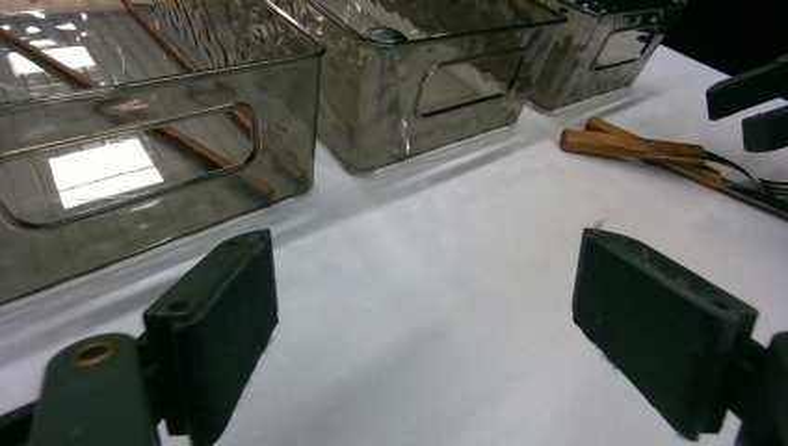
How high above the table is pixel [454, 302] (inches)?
0.0 inches

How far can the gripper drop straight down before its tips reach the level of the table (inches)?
2.6 inches

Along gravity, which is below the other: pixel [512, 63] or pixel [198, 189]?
pixel [198, 189]

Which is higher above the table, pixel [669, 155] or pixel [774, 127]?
pixel [774, 127]

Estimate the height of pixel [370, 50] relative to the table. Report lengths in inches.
2.9 inches

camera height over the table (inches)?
5.9 inches

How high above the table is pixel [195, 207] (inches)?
0.7 inches

